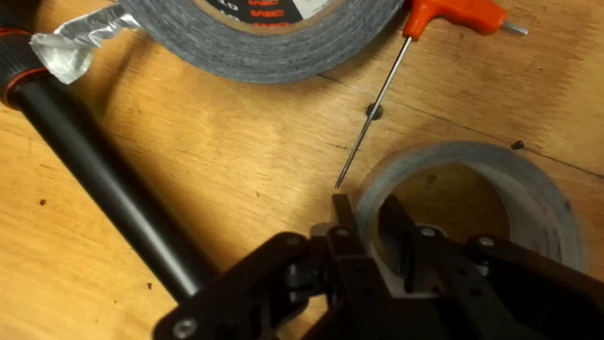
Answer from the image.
Which would the camera see as farther away: the point at [396, 247] or the point at [486, 268]? The point at [396, 247].
Need the camera-distance difference: the point at [353, 74] minus the point at [248, 284]. 99 mm.
Tell me the distance between the camera and the point at [192, 207]. 219 mm.
Kindly provide the distance between the point at [353, 74] and the point at [274, 95]. 47 mm.
Depth reading at the point at [188, 163]? 217 mm.
please estimate depth for the point at [274, 95] 205 mm.
Could you work out the distance between the point at [486, 268] and the point at [192, 207]? 167 mm.
